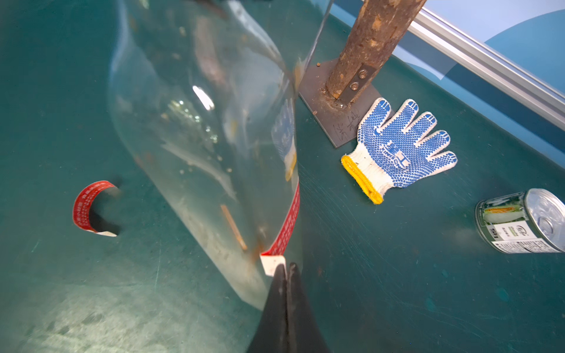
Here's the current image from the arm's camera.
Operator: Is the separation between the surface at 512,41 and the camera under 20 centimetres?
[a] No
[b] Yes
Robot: a
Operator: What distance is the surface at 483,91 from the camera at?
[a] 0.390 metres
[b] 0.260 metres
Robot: a
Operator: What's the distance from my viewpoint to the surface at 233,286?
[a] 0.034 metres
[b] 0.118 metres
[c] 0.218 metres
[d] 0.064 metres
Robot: c
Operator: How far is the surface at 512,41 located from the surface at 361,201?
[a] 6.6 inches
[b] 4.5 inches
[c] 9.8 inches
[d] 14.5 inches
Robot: d
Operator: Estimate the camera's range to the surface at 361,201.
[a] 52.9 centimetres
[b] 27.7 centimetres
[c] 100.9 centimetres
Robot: b
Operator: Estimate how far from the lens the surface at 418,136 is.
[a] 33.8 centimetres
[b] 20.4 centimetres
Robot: a
